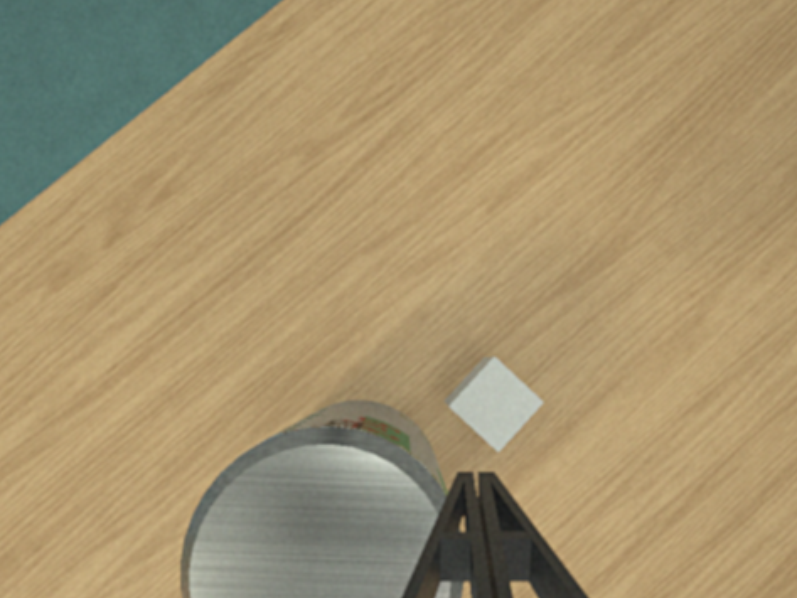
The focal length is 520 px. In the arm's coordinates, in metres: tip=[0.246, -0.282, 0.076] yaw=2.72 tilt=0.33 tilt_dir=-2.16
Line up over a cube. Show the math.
Cube: at (494, 401)
Spot straight below the gripper: (441, 429)
Error right in the image ~ 0.020 m
Error up in the image ~ 0.016 m
Image right, in the arm's axes = (cos(yaw), sin(yaw)) = (cos(2.72), sin(2.72)) = (-0.912, 0.409)
Image up, in the arm's axes = (-sin(yaw), cos(yaw)) = (-0.409, -0.912)
Move = error right * image right + error up * image up = 0.020 * (-0.912, 0.409) + 0.016 * (-0.409, -0.912) = (-0.025, -0.006) m
Goal = tip + move = (0.246, -0.282) + (-0.025, -0.006) = (0.221, -0.288) m
Length of the move = sqrt((-0.025)**2 + (-0.006)**2) = 0.026 m
Already lined up (within 0.02 m)? 0.026 >= 0.02, so no
